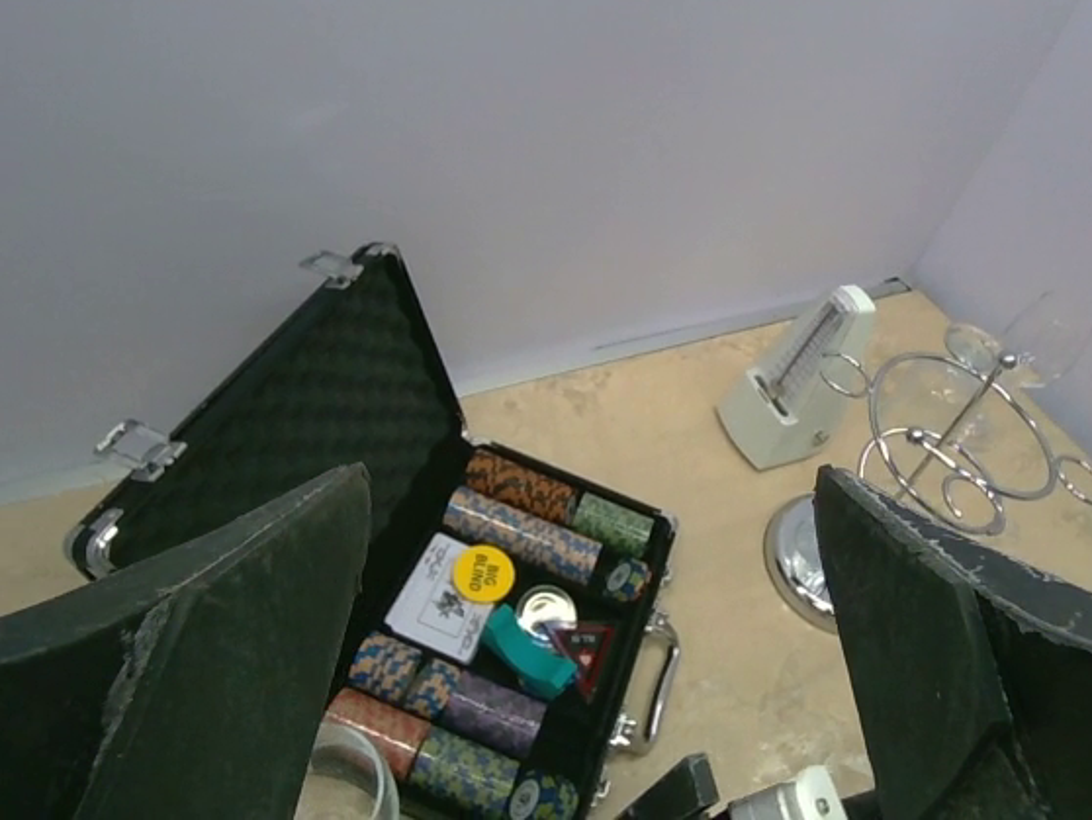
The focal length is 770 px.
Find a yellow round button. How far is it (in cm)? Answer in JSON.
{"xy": [482, 570], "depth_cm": 62.2}
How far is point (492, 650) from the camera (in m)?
0.586
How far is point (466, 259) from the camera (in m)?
0.711
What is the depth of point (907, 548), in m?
0.099
